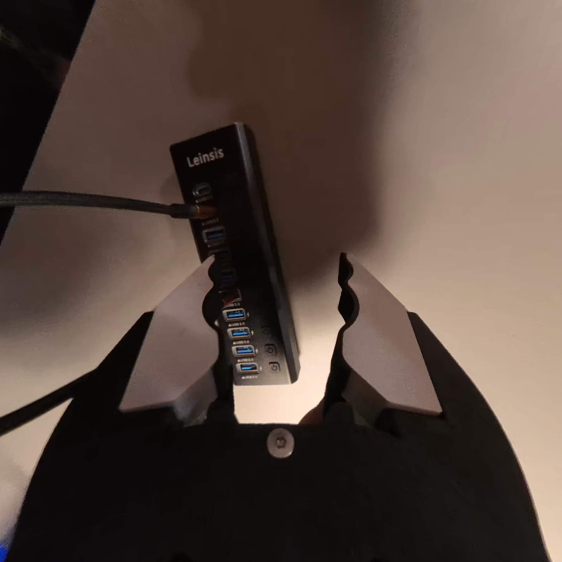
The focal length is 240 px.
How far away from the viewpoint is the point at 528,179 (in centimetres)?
13.5

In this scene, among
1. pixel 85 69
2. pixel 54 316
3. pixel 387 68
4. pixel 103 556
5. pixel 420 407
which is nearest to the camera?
pixel 103 556

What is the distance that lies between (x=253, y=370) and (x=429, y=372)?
0.404 ft

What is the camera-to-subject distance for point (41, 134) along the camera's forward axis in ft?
0.603

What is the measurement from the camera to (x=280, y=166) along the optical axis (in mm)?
156

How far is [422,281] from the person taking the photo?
158mm

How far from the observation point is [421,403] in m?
0.063

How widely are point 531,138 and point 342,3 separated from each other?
0.420 ft

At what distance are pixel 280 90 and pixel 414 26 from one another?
7.7 cm

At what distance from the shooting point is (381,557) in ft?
0.124

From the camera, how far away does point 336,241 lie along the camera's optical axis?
16.1cm

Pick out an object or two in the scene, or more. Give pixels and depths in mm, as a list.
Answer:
- black usb hub [243,273]: 154 mm
- pale table [426,152]: 140 mm

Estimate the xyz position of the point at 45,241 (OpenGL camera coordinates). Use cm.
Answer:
(-19.9, 3.4, -19.9)

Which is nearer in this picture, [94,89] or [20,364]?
[94,89]

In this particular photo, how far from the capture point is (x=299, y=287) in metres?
0.174

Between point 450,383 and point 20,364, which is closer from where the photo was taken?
point 450,383

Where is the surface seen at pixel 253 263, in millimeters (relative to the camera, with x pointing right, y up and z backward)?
(-18, 11, -152)

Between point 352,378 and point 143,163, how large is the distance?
19.4 cm
